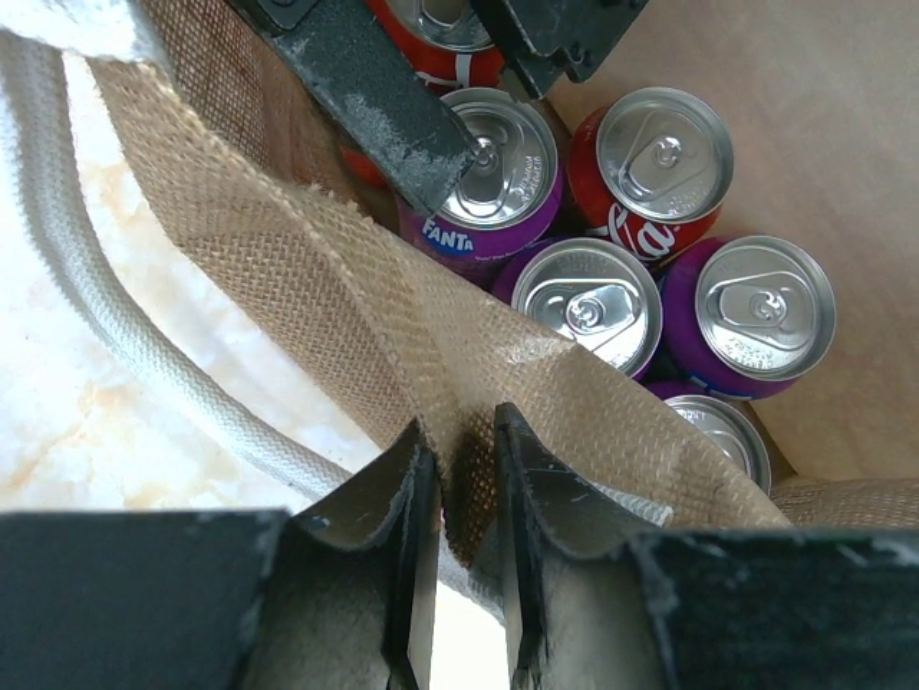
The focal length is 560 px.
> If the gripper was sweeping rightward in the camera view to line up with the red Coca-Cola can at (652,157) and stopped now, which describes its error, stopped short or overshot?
stopped short
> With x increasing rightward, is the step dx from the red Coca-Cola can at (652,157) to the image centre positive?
no
